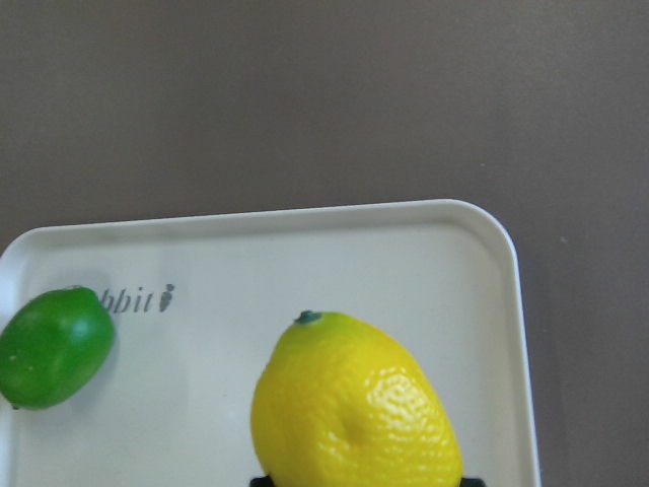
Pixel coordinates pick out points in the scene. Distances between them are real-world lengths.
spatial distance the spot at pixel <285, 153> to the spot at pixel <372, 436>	19 centimetres.
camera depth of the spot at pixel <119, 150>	30 centimetres.
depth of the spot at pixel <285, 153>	28 centimetres.
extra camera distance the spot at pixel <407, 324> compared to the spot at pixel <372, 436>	12 centimetres.
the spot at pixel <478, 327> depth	24 centimetres.
